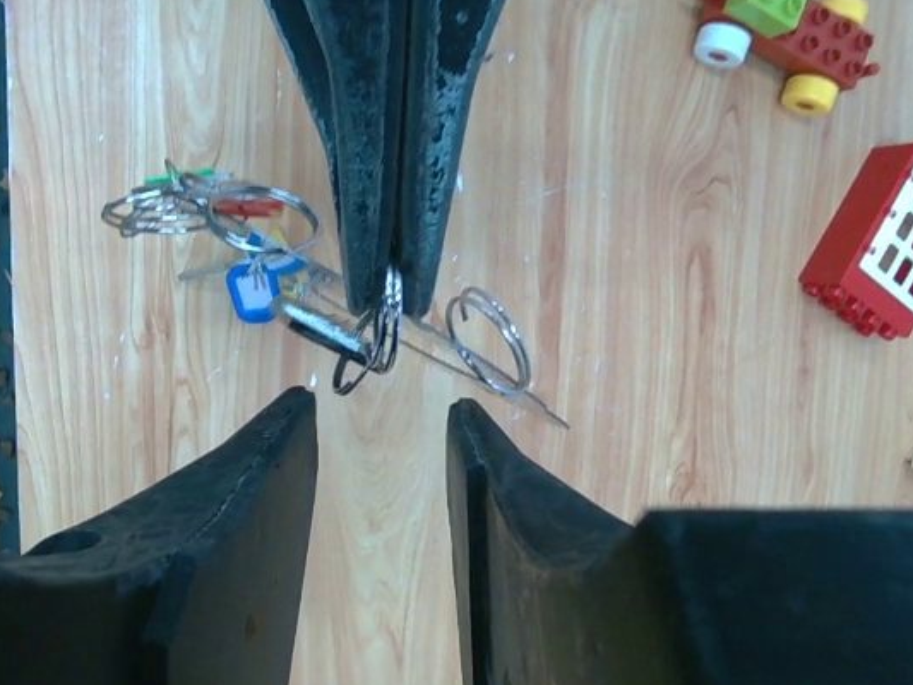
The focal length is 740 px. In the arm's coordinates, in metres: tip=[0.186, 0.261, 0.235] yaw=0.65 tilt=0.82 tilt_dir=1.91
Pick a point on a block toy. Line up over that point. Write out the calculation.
Block toy: pixel (908, 211)
Spot straight below the gripper: (261, 313)
Offset right in the picture ~ 0.362 m
Offset up in the picture ~ 0.049 m
Picture right, in the arm's axes = (cos(yaw), sin(yaw)) = (cos(0.65), sin(0.65)) = (0.796, 0.605)
Picture up, in the arm's axes = (-sin(yaw), cos(yaw)) = (-0.605, 0.796)
Move = offset right * picture right + offset up * picture up = 0.362 * (0.796, 0.605) + 0.049 * (-0.605, 0.796) = (0.259, 0.258) m
New position = tip + move = (0.186, 0.261) + (0.259, 0.258) = (0.445, 0.519) m
Length of the move = sqrt(0.259**2 + 0.258**2) = 0.366 m
Lined up already (within 0.02 m)? 0.366 >= 0.02, so no
